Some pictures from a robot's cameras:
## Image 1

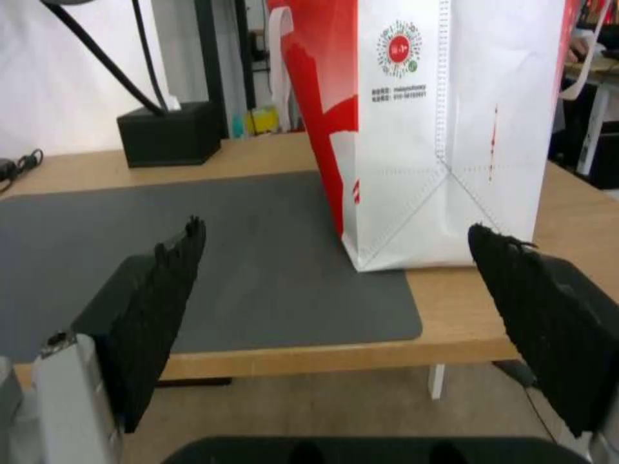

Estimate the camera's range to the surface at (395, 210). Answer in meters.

0.372 meters

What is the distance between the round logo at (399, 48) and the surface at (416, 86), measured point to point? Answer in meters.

0.035 meters

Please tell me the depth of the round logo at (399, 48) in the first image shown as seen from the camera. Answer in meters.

0.325 meters

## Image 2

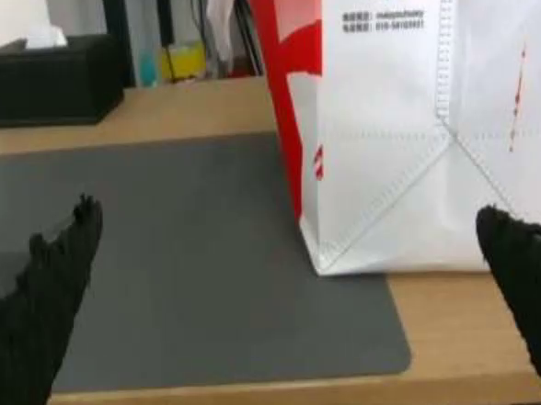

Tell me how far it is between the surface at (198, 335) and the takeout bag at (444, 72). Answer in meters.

0.249 meters

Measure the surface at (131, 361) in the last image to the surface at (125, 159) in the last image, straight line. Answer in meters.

0.323 meters

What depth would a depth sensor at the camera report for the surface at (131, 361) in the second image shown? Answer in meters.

0.351 meters

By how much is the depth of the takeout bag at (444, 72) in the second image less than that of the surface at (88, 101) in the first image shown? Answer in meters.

0.559 meters

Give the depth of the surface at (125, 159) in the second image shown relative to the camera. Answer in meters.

0.626 meters

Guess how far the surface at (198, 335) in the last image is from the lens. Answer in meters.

0.369 meters

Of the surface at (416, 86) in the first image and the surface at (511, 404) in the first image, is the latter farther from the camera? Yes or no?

yes

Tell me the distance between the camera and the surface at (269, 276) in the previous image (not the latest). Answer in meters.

0.427 meters

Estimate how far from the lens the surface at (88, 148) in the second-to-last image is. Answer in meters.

0.950 meters

